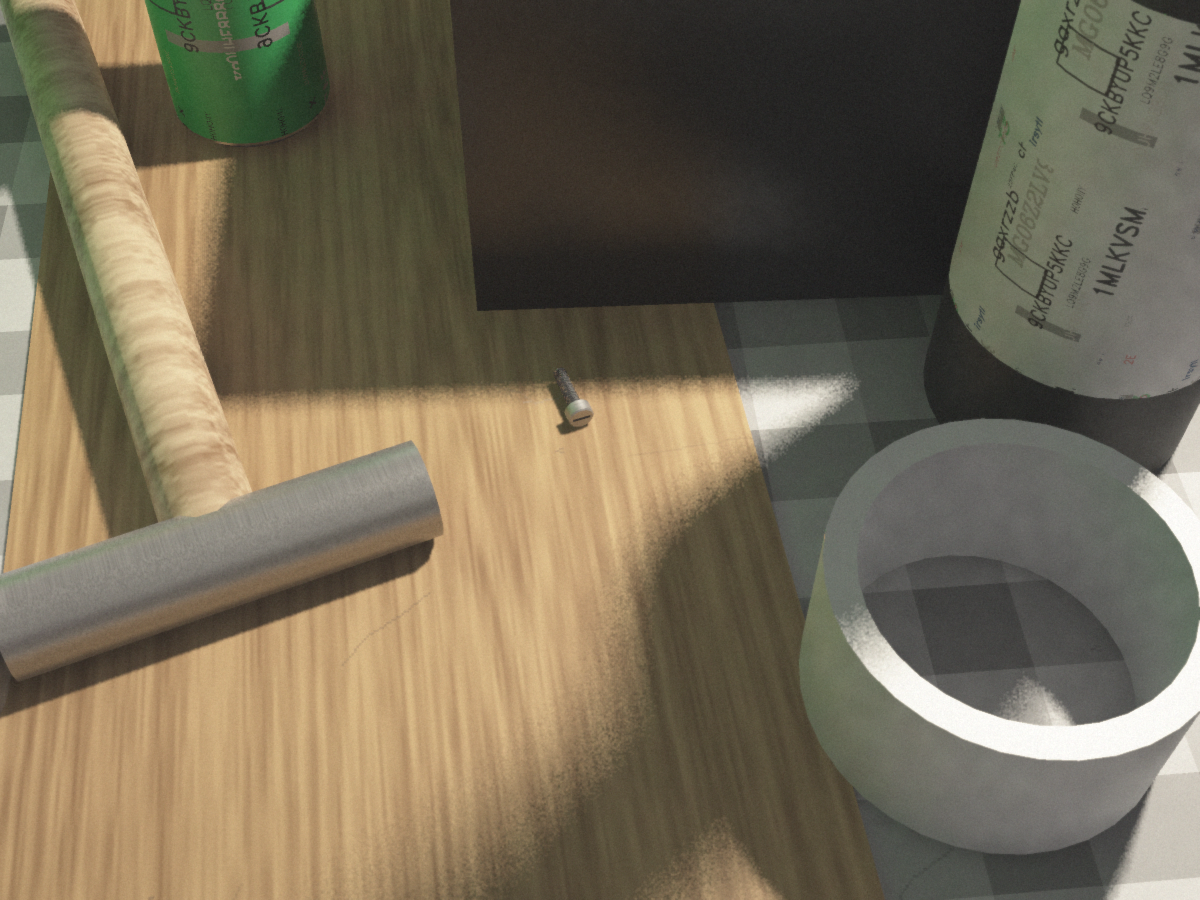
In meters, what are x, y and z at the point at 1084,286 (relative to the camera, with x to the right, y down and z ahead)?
(0.116, -0.039, 0.346)

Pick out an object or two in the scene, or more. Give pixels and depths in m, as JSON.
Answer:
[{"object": "hammer", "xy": [170, 415], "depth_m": 0.383}]

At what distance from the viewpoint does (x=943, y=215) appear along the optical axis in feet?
1.383

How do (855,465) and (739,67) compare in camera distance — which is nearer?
(739,67)

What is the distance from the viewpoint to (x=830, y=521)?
1.098ft

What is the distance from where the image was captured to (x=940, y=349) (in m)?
0.407

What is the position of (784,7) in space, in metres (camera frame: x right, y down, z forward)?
(0.046, -0.111, 0.363)

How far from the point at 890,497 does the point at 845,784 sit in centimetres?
6.9

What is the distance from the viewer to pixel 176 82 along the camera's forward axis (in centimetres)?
47.3

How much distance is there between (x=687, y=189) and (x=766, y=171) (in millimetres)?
23

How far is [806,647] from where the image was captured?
35.3 cm

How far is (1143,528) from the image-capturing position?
344 millimetres

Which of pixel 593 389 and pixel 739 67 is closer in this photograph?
pixel 739 67

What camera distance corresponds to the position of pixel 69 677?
36.3 centimetres

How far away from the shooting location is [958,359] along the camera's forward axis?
0.396 m

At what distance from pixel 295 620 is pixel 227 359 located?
9.6 centimetres

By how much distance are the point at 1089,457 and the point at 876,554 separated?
0.058 meters

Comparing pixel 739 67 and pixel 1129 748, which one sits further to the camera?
pixel 739 67
